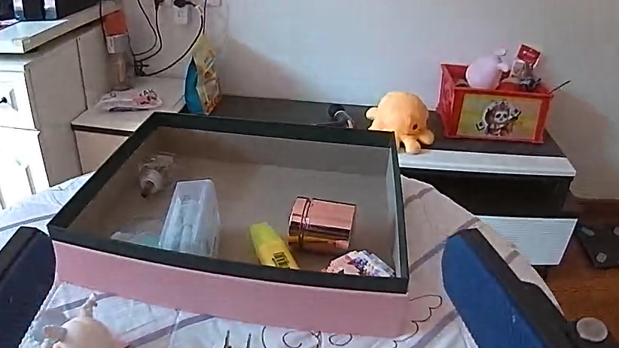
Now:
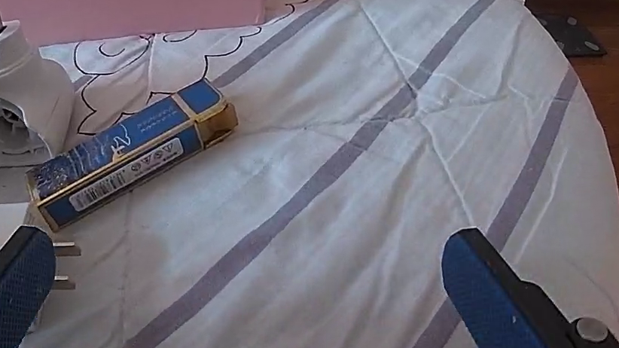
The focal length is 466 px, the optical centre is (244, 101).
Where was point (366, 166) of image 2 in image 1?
out of view
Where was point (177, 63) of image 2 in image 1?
out of view
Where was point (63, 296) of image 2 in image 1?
out of view
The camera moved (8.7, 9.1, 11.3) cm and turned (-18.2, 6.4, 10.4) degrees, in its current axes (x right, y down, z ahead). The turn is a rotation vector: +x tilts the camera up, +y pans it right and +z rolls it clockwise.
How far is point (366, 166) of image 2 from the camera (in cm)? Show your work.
Match in image 1: out of view, so can't triangulate
Depth: about 15.3 cm
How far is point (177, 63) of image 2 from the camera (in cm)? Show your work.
Match in image 1: out of view, so can't triangulate
Depth: about 21.2 cm
